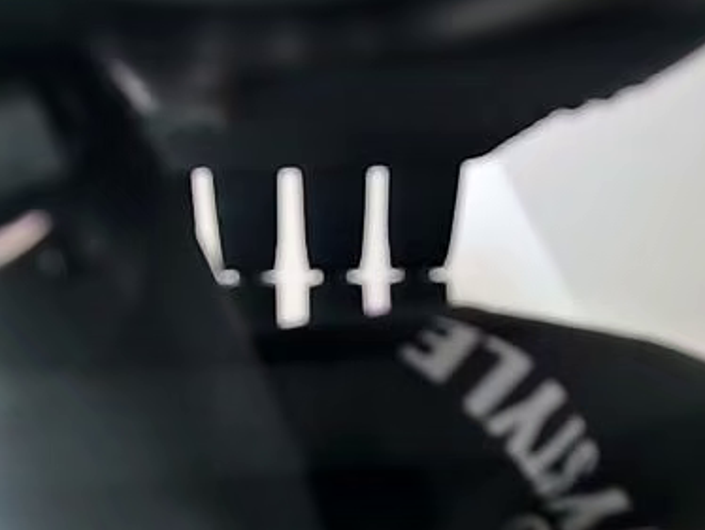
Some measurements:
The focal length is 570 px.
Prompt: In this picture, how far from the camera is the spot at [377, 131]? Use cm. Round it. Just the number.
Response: 7

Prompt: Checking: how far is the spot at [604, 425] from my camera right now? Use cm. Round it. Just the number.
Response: 8

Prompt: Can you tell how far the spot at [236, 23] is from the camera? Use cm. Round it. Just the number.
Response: 6

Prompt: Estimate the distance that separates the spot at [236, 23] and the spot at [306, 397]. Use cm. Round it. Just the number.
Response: 5

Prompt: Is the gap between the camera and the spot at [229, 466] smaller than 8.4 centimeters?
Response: yes

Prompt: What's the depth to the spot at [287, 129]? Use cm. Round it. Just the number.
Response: 7

